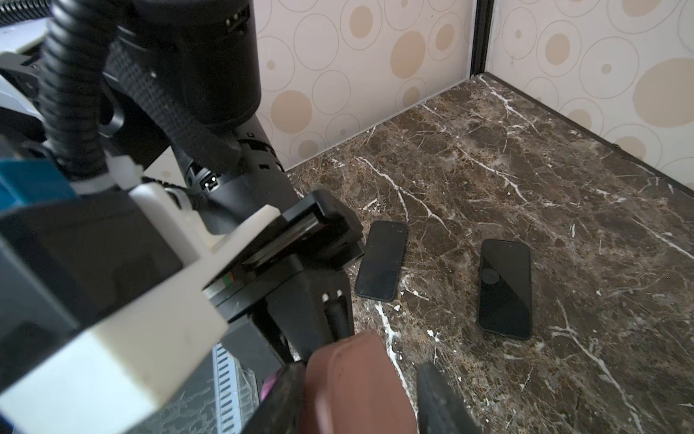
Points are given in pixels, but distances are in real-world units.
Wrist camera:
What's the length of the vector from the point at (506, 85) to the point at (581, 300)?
55.2 cm

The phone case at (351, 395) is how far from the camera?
9.5 cm

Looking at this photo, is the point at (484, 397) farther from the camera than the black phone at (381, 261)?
no

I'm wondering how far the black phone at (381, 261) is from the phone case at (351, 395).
40.4 cm

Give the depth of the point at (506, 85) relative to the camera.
70.4 cm

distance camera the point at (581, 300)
38.1 cm

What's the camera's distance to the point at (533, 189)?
50.6 cm

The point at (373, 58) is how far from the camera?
68.7 cm

